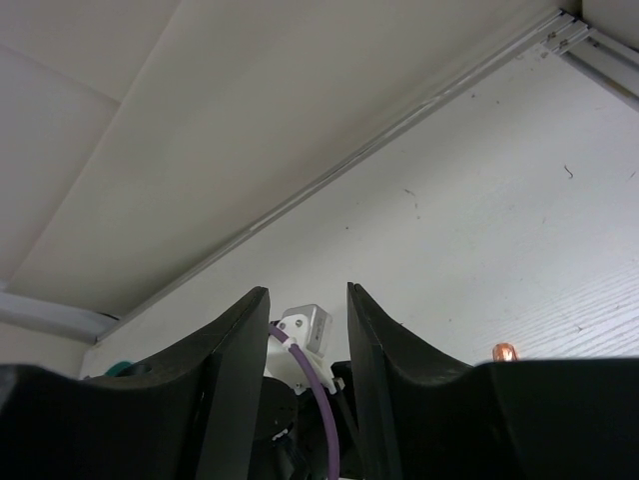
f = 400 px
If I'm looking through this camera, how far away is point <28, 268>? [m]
0.800 m

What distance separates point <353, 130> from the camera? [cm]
66.8 cm

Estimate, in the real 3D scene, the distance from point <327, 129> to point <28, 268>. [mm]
674 mm

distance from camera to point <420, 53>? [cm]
58.3 cm

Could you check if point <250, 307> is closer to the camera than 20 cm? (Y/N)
Y

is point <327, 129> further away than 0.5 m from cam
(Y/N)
Y

